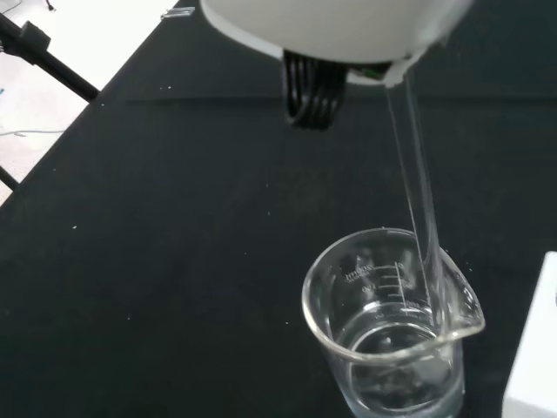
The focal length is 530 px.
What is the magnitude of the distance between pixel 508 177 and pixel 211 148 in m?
0.252

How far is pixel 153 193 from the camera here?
466mm

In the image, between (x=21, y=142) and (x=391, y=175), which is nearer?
(x=391, y=175)

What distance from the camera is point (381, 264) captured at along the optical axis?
0.855ft

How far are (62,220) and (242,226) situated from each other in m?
0.178

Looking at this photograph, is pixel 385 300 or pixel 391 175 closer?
pixel 385 300

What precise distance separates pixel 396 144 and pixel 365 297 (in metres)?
0.179

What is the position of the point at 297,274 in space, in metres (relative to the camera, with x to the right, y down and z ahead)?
(0.011, 0.045, 0.365)

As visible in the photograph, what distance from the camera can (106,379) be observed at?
353 mm

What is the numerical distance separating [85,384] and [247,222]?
0.519 ft

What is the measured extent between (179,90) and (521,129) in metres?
0.340

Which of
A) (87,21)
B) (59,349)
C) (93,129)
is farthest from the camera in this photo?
(87,21)

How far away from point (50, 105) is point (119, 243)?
1.914m

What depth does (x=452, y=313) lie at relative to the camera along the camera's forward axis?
23.0cm

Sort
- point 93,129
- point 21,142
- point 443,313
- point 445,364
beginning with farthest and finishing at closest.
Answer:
point 21,142 → point 93,129 → point 443,313 → point 445,364

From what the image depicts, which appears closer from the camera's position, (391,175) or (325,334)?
(325,334)

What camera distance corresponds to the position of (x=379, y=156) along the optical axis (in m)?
0.420

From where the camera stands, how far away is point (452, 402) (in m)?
0.260

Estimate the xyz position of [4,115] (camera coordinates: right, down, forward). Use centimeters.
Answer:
(-112.5, -38.6, 218.7)

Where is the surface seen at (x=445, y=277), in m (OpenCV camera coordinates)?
(0.073, 0.030, 0.237)

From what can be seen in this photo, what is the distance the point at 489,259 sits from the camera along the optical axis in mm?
332

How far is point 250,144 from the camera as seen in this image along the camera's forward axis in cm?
47.4

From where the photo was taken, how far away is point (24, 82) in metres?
2.337
